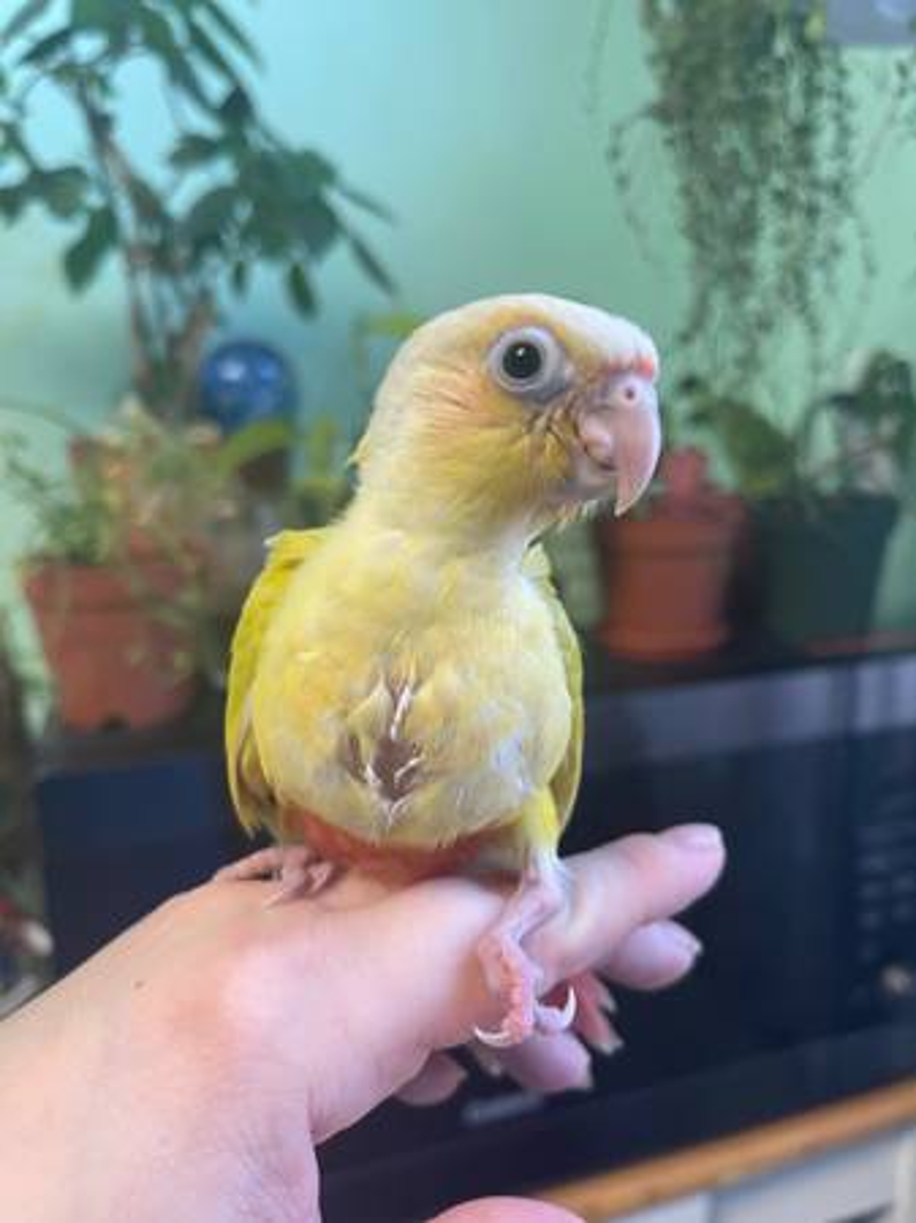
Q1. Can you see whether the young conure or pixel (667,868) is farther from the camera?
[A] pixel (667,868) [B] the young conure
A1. A

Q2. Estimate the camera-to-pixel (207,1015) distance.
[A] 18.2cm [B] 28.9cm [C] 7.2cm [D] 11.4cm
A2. B

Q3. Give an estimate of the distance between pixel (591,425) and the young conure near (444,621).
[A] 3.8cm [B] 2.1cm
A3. A

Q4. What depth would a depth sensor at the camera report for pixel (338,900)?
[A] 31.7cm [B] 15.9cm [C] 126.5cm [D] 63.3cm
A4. A

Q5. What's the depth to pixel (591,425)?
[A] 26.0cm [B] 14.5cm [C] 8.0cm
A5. A

